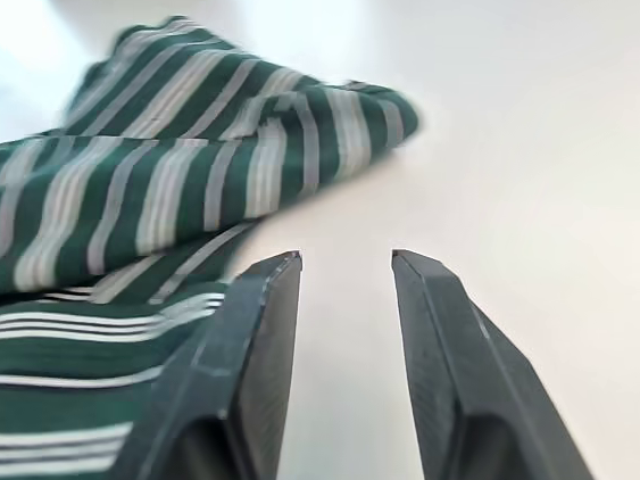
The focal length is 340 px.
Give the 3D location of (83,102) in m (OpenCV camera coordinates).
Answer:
(-0.152, -0.088, 0.233)

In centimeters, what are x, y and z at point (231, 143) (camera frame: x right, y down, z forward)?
(-4.6, -5.0, 18.5)

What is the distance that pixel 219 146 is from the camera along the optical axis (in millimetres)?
183

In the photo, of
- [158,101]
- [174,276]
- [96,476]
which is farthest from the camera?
[158,101]

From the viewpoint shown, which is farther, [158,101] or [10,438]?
[158,101]

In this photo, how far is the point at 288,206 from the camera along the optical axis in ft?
0.570

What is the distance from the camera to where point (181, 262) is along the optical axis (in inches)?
6.24

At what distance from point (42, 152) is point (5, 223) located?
0.061 m

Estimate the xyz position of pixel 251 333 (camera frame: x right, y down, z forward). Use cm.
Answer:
(-1.2, 1.7, 6.1)

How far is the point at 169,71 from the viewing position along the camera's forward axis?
0.221 metres

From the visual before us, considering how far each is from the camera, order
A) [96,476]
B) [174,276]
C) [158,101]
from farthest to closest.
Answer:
[158,101], [174,276], [96,476]

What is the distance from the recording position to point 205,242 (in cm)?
16.4

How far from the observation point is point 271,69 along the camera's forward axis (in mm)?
211

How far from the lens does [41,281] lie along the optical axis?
152 millimetres

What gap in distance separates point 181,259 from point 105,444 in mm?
74

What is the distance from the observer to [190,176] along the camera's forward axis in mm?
168

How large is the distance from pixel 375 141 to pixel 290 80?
0.069 meters

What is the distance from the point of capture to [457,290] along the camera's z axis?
6.8 cm

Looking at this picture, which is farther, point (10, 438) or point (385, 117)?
point (385, 117)

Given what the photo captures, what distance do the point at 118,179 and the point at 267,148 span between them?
7.1 centimetres

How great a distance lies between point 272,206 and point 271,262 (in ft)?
0.283

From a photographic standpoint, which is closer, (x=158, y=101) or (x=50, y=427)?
(x=50, y=427)

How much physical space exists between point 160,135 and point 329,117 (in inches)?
3.88
